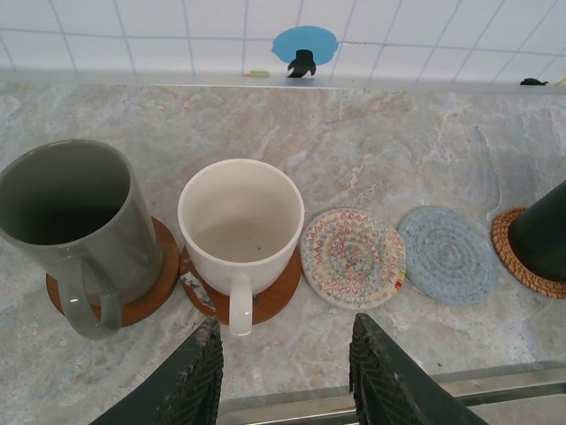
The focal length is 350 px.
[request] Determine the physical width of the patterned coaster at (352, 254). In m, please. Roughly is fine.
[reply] About 0.10 m
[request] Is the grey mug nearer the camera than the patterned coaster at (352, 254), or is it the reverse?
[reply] The grey mug
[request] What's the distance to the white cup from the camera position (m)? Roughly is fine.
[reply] About 0.29 m
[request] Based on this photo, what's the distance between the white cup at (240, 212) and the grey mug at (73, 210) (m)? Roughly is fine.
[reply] About 0.13 m
